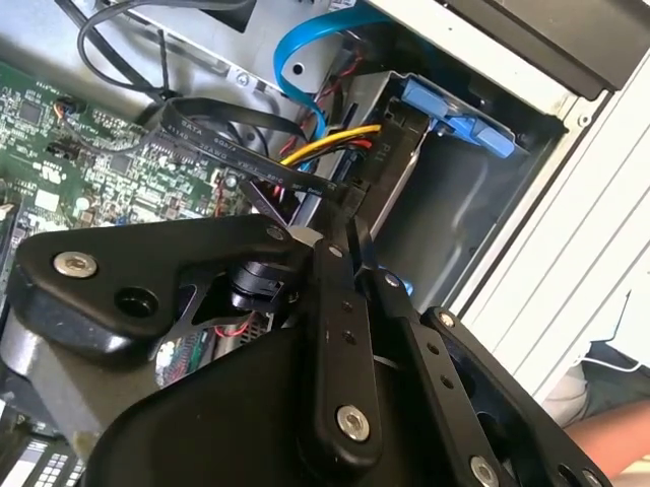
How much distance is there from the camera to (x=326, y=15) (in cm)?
13.7

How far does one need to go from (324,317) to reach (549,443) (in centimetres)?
5.3

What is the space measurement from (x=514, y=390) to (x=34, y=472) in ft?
1.29

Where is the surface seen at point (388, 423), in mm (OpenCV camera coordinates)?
(12, 34, 75)

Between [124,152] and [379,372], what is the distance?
0.818ft

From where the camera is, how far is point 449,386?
0.08m

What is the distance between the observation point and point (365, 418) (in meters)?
0.07

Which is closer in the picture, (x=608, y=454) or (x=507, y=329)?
(x=507, y=329)

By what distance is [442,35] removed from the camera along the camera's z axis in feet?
0.42

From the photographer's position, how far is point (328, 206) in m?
0.17

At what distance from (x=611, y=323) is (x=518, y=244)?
31.4cm

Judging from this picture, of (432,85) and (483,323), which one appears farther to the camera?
(483,323)

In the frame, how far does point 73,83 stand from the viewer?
263 mm

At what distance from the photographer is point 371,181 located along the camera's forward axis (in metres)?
0.16

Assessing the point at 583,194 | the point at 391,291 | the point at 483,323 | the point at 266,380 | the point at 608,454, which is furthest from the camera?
the point at 608,454

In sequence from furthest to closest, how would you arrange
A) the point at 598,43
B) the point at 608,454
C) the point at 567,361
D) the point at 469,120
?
the point at 608,454 → the point at 567,361 → the point at 469,120 → the point at 598,43

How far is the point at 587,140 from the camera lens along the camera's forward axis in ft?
1.11

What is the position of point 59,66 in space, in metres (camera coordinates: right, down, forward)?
(-0.173, -0.115, 0.259)

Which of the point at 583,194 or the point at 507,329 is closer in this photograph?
the point at 583,194

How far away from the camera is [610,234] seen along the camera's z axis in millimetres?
376

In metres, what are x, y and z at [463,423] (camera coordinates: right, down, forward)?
(0.025, 0.033, 0.072)

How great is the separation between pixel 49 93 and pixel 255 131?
0.13 m

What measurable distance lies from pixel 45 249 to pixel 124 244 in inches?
0.54
